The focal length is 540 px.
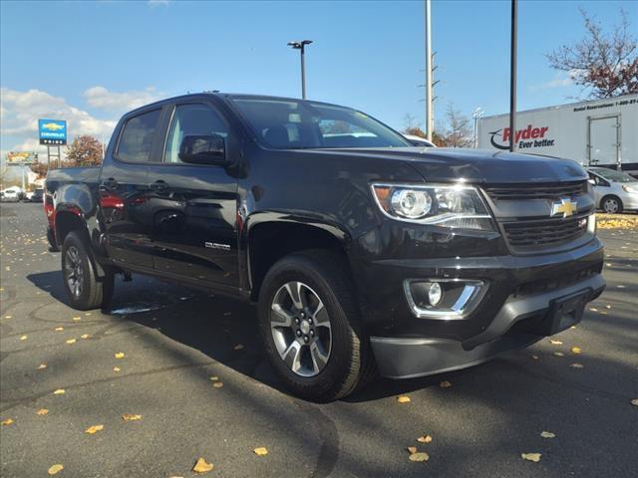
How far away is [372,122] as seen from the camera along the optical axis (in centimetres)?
479

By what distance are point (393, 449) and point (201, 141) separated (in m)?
2.22

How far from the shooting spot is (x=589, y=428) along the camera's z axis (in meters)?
2.79

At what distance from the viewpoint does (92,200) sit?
17.4 feet

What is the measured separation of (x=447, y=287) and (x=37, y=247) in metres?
13.2

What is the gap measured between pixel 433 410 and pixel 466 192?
1281 millimetres

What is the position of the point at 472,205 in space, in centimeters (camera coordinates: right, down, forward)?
(76, -17, 270)

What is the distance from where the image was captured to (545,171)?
9.83 feet

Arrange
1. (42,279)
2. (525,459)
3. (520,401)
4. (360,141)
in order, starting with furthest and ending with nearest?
(42,279) > (360,141) > (520,401) > (525,459)

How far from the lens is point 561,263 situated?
9.58 ft

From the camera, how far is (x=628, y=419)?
288cm

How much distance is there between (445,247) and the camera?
8.63ft

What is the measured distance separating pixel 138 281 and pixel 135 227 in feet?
10.9

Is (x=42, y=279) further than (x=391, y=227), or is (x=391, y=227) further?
(x=42, y=279)

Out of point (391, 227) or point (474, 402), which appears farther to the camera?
point (474, 402)

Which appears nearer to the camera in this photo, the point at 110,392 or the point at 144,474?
the point at 144,474

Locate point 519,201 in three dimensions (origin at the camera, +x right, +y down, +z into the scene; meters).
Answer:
(1.05, -0.19, 2.82)

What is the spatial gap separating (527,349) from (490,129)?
18084mm

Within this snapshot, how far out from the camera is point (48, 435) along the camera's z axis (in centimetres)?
304

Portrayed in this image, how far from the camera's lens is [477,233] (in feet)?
8.73

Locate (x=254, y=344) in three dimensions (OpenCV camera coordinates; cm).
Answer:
(-53, 87, 450)

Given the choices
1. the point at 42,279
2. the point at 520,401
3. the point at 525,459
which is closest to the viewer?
the point at 525,459

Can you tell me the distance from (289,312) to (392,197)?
3.49 feet
